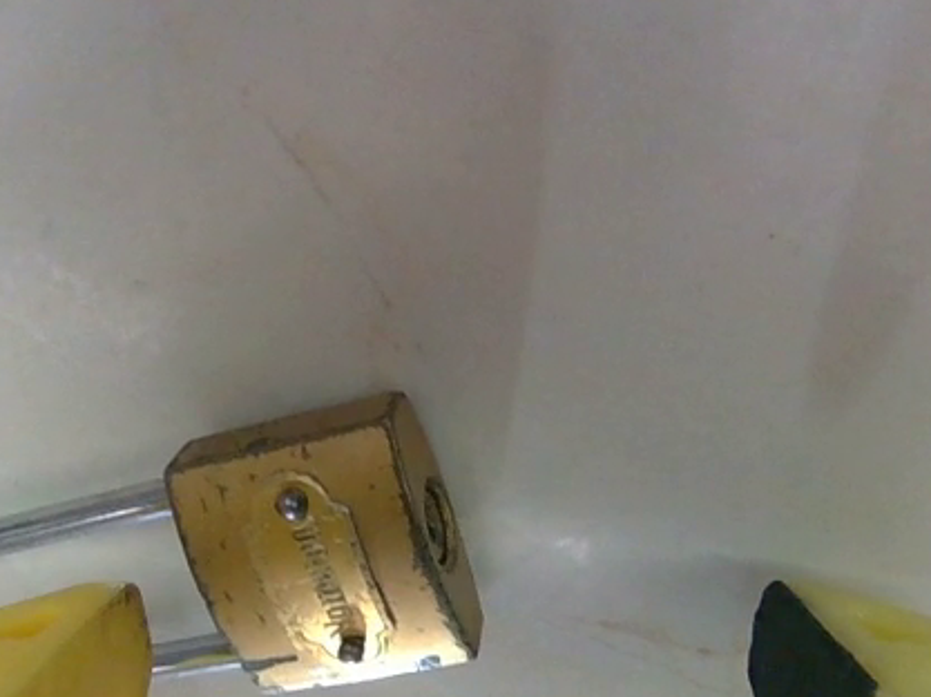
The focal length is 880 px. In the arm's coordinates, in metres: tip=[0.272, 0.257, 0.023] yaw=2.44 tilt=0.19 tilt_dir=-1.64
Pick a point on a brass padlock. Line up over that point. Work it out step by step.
Brass padlock: pixel (315, 517)
Spot straight below the gripper: (454, 628)
Gap right in the image ≈ -0.014 m
Gap up in the image ≈ 0.013 m
Image right, in the arm's axes = (cos(yaw), sin(yaw)) = (cos(2.44), sin(2.44)) = (-0.764, 0.645)
Image up, in the arm's axes = (-sin(yaw), cos(yaw)) = (-0.645, -0.764)
Move = gap right × image right + gap up × image up = -0.014 × (-0.764, 0.645) + 0.013 × (-0.645, -0.764) = (0.002, -0.019) m
New position = tip + move = (0.272, 0.257) + (0.002, -0.019) = (0.274, 0.238) m
Distance to move = √(0.002² + (-0.019)²) = 0.019 m
Lined up before moving (within 0.02 m)? 0.019 < 0.02, so yes
